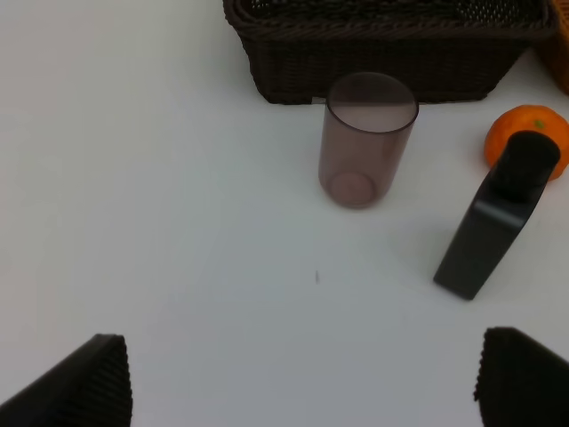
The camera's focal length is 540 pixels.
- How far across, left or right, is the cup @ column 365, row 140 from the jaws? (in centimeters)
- Right: 5.3 cm
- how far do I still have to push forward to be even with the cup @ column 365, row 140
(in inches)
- Approximately 10.7 in
